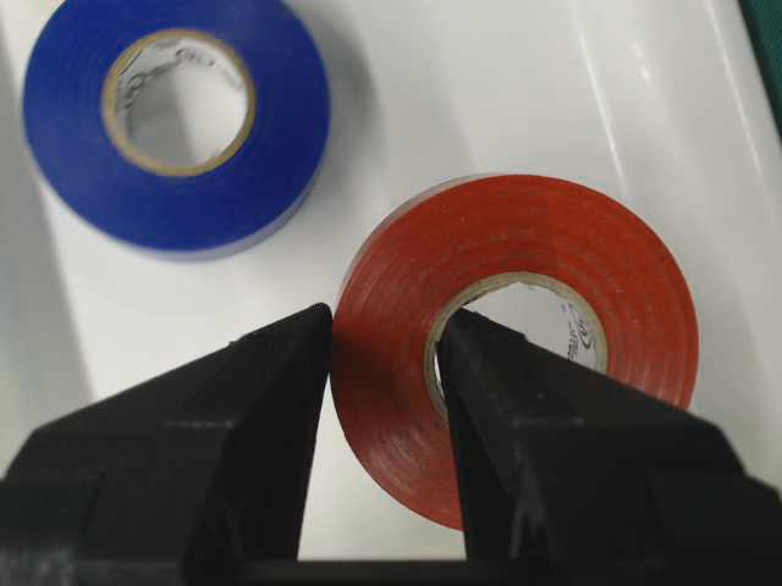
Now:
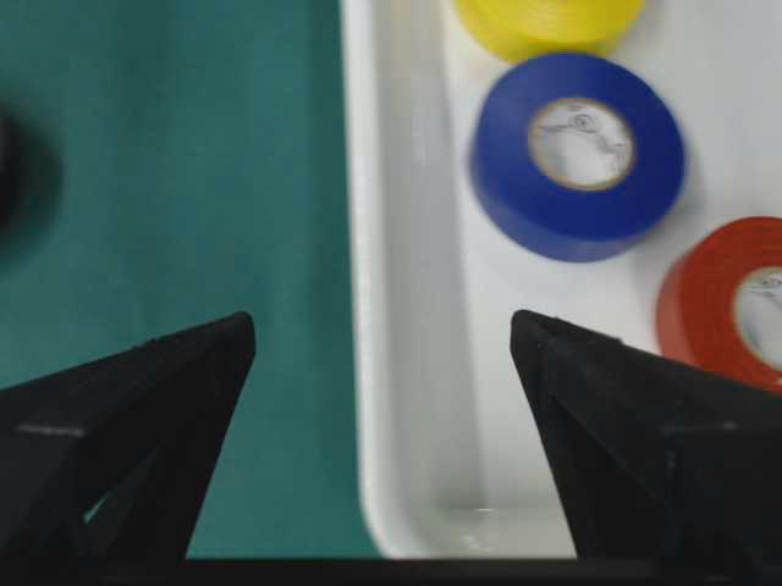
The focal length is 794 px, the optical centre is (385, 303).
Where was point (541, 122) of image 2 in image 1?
[127, 73]
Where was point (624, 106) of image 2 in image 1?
[233, 31]
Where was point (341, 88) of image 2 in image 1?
out of view
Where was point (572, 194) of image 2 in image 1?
[179, 183]
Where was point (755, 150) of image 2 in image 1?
[443, 32]
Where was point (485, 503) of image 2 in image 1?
out of view
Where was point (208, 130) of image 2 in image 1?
out of view
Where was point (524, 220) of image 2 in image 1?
[121, 235]
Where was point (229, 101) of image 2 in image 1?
out of view
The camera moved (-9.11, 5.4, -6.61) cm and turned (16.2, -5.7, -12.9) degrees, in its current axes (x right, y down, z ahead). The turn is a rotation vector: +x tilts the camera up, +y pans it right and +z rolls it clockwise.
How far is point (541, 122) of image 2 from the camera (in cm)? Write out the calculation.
Same point in image 1: (127, 73)
Lens distortion: small
With the camera's turn undone = (127, 73) rotated by (-16.2, 5.7, 12.9) degrees = (251, 266)
Shift in x = 251 - 541 = -290 px
Pixels from centre = 251 - 385 = -134 px
Depth = (focal length * move right - pixels from centre * move ahead) / shift = (794 * (-9.11) - (-134) * (-6.61)) / (-290) = (-7233.34 - 885.74) / (-290) = -8119.08 / (-290) = 28.0 cm
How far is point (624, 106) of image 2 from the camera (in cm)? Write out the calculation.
Same point in image 1: (233, 31)
Lens distortion: small
With the camera's turn undone = (233, 31) rotated by (-16.2, 5.7, 12.9) degrees = (355, 249)
Shift in x = 355 - 624 = -269 px
Pixels from centre = 355 - 385 = -30 px
Depth = (focal length * move right - pixels from centre * move ahead) / shift = (794 * (-9.11) - (-30) * (-6.61)) / (-269) = (-7233.34 - 198.3) / (-269) = -7431.64 / (-269) = 27.6 cm
